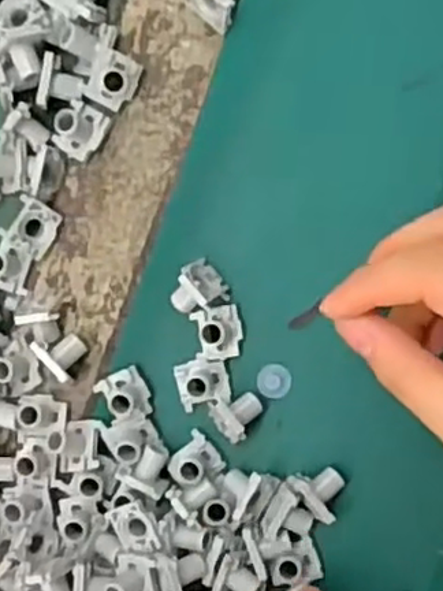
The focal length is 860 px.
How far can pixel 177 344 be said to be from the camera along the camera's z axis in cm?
34.3

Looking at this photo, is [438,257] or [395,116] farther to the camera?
[395,116]

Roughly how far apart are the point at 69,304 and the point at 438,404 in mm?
158

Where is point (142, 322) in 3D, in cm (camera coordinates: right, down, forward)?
(-3.1, 1.1, 34.8)

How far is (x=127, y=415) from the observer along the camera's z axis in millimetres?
345

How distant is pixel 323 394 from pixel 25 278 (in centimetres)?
13.1

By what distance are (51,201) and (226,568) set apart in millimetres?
163

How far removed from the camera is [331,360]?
33.8 centimetres

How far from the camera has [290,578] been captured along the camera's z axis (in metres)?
0.324

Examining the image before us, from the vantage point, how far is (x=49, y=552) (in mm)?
347

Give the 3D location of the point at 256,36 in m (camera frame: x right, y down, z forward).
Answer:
(0.014, -0.098, 0.340)

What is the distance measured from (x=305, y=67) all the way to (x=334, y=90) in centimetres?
1.4

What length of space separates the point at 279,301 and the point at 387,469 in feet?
0.260

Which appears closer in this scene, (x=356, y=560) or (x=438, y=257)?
(x=438, y=257)

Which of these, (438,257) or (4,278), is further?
(4,278)

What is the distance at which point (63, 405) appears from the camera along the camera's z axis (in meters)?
0.353

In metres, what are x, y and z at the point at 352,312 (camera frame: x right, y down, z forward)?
(0.043, 0.006, 0.282)

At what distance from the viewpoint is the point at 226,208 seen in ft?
1.128

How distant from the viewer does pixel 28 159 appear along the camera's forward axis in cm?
35.6

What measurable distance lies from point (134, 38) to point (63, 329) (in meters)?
0.118

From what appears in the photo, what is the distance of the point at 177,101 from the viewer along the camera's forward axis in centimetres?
34.9
